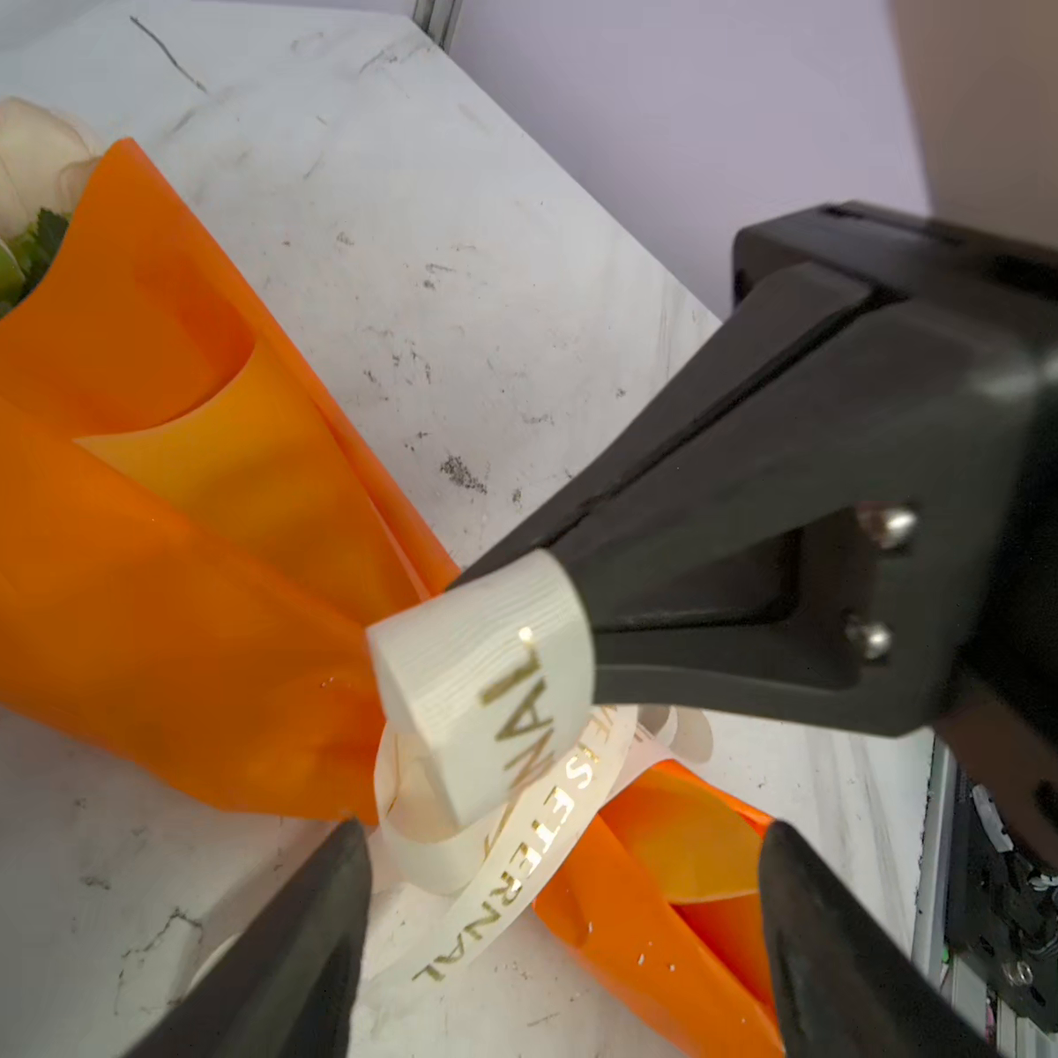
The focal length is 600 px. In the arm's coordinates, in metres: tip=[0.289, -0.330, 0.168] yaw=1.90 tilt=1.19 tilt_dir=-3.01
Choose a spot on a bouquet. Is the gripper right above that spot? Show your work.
Bouquet: pixel (66, 487)
Where the gripper would land: (488, 903)
Error right in the image ≈ -0.109 m
Error up in the image ≈ 0.081 m
Image right, in the arm's axes = (cos(yaw), sin(yaw)) = (cos(1.90), sin(1.90)) = (-0.323, 0.946)
Image up, in the arm's axes = (-sin(yaw), cos(yaw)) = (-0.946, -0.323)
Move = error right × image right + error up × image up = -0.109 × (-0.323, 0.946) + 0.081 × (-0.946, -0.323) = (-0.041, -0.129) m
Target = tip + move = (0.289, -0.330) + (-0.041, -0.129) = (0.248, -0.459) m
Length of the move = √((-0.041)² + (-0.129)²) = 0.135 m
Lined up (within 0.02 m)? 0.135 ≥ 0.02, so no
